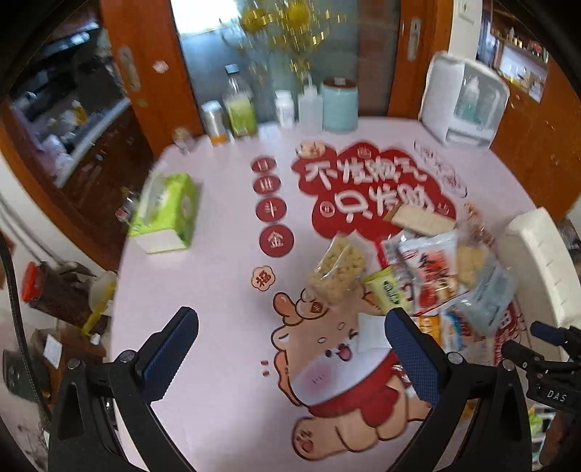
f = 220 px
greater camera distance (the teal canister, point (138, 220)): teal canister
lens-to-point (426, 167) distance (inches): 17.6
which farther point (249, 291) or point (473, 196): point (473, 196)
